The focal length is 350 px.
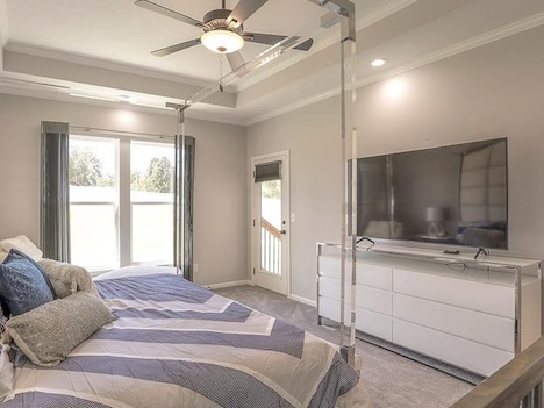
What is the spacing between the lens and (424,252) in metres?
3.15

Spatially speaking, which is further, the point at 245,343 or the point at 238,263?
the point at 238,263

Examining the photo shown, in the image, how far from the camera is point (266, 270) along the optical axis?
5409 mm

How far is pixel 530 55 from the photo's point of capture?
2866 millimetres

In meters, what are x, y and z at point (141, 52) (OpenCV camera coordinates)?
(-1.39, -1.60, 3.55)

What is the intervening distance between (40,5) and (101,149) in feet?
6.86

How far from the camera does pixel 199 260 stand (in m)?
5.18

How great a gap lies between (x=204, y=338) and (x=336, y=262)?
224 cm

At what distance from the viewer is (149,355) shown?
1476mm

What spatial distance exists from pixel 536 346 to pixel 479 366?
1553mm

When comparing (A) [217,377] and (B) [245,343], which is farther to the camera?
(B) [245,343]

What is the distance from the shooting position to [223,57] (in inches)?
148

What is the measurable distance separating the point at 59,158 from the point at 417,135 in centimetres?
393

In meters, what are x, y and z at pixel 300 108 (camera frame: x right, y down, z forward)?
(0.35, -1.28, 4.76)

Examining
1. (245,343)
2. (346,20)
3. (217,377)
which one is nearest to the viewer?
(217,377)

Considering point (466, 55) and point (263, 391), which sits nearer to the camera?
point (263, 391)

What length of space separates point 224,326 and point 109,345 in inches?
23.1

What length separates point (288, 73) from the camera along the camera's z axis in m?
4.03

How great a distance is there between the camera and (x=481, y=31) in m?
2.99

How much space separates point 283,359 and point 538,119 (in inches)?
104

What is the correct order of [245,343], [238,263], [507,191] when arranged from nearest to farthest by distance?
1. [245,343]
2. [507,191]
3. [238,263]

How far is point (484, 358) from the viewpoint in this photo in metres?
2.67

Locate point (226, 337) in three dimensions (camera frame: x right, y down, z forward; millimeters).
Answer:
(-234, 656, 1707)
